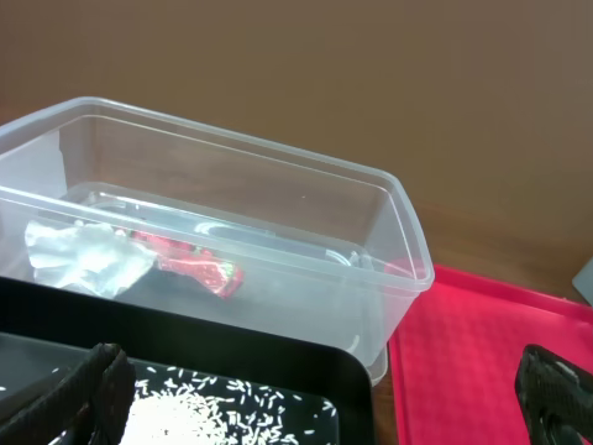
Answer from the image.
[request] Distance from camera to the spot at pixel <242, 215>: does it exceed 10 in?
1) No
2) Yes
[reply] 2
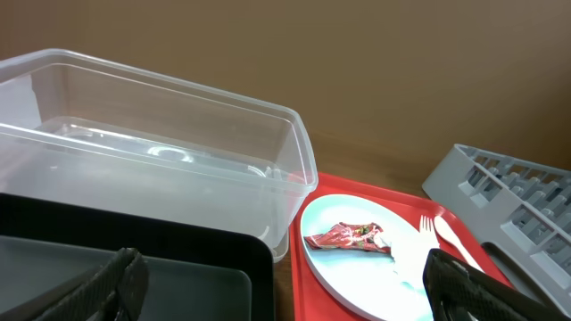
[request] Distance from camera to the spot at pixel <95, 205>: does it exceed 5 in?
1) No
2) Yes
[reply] 2
